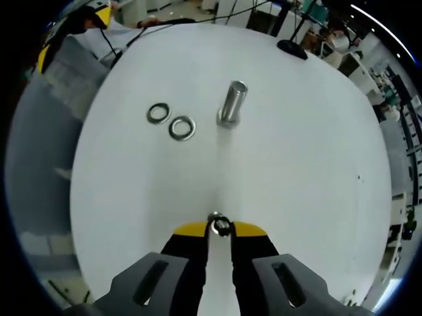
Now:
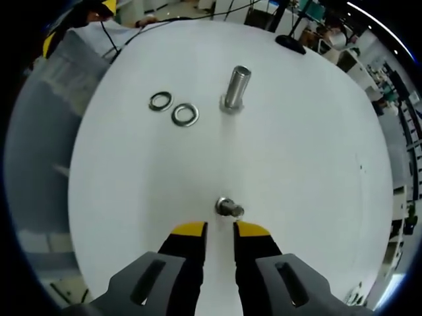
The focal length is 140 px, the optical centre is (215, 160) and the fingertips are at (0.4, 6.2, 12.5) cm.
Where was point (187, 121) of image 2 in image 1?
[184, 135]
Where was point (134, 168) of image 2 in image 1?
[133, 180]
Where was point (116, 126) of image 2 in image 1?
[115, 137]
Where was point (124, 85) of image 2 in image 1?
[123, 94]
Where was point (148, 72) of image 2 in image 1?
[147, 80]
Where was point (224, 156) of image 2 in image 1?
[220, 170]
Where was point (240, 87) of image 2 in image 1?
[236, 103]
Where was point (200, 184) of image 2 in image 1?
[196, 195]
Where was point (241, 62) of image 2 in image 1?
[239, 73]
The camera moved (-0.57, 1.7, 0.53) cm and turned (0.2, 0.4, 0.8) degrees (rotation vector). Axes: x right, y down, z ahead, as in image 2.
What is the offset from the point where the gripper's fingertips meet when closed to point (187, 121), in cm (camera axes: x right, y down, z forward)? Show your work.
In image 1: (184, 135)
Lens distortion: too large to triangulate
Estimated depth ≈ 16.5 cm
Right of the camera ≈ -3.5 cm
Down from the camera ≈ -4.9 cm
Offset = (right, down, depth) - fingertips = (-3.5, -4.9, 16.5) - (0.4, 6.2, 12.5) = (-3.9, -11.1, 4.0) cm
Between the fingers? no
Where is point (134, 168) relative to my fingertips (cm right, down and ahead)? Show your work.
In image 1: (133, 180)
Lens distortion: too large to triangulate
Estimated depth ≈ 14.4 cm
Right of the camera ≈ -9.5 cm
Down from the camera ≈ 1.0 cm
Offset = (right, down, depth) - fingertips = (-9.5, 1.0, 14.4) - (0.4, 6.2, 12.5) = (-9.9, -5.2, 1.9) cm
Between the fingers? no
